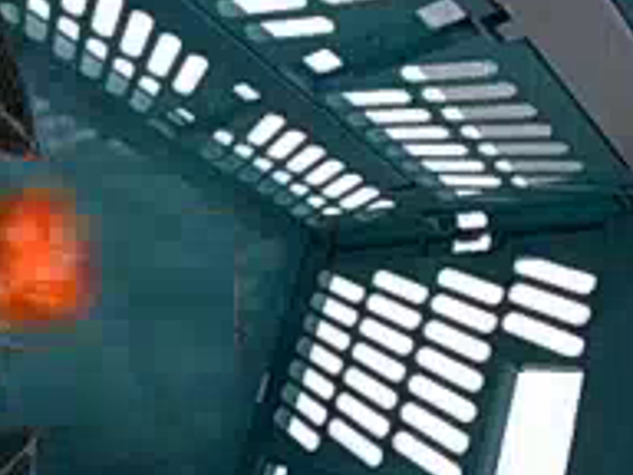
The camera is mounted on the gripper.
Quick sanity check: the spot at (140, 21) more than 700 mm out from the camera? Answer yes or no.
No.
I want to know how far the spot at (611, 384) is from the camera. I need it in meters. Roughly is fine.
It's 0.27 m away.
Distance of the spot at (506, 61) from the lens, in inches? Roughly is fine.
Looks like 9 in.
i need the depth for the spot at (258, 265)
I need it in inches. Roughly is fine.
Somewhere near 16 in.
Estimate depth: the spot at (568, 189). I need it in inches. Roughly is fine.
I'd say 12 in.
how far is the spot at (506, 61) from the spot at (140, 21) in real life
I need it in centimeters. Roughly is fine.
Around 14 cm.
